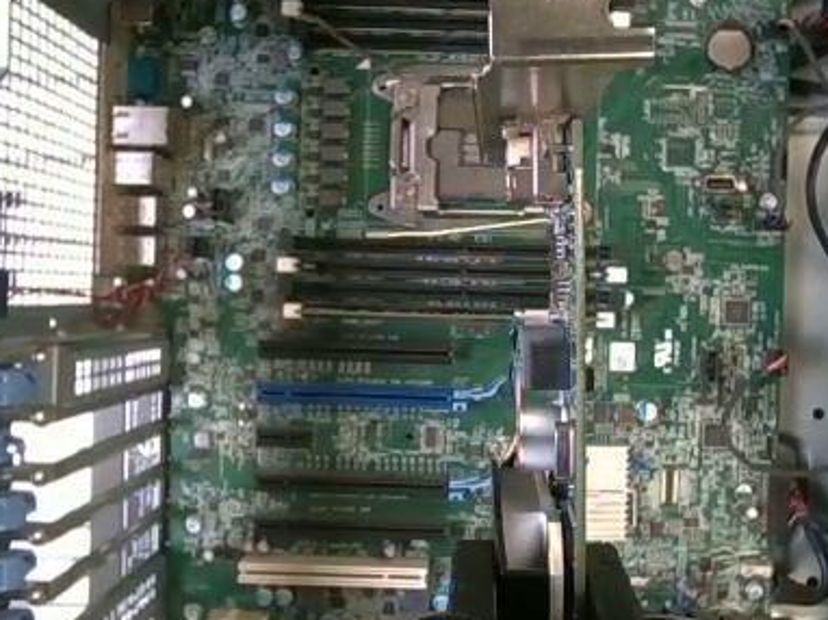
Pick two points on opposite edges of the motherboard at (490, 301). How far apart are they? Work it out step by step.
Physical size ~ 29.1 cm
Edges: (153, 292), (780, 310)
Apparent size = sqrt((780 - 153)**2 + (310 - 292)**2) = 627 px
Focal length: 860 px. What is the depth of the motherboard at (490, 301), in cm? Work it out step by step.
Depth = focal length * physical size / apparent size = 860 * 29.1 / 627 = 39.9 cm
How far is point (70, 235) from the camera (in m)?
0.34
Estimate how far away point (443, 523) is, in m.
0.40
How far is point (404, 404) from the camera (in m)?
0.40
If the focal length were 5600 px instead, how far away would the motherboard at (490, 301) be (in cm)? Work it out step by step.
Depth = focal length * physical size / apparent size = 5600 * 29.1 / 627 = 259.9 cm
